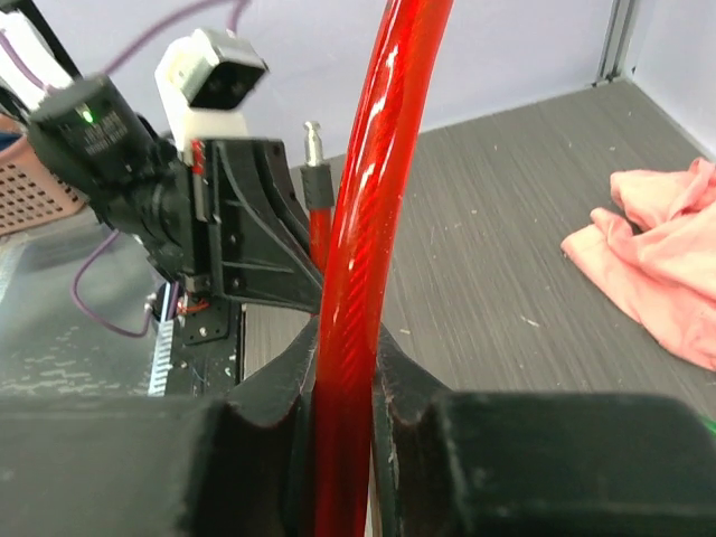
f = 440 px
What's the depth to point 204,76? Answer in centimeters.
It's 25 cm away.
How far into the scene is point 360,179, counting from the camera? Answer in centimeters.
That's 8 cm.
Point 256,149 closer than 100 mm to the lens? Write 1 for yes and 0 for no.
0
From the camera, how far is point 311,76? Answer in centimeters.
Roughly 77 cm.
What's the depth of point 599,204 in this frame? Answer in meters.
Point 599,204 sits about 0.62 m away.
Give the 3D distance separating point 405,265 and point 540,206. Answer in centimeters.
I'd say 22 cm.
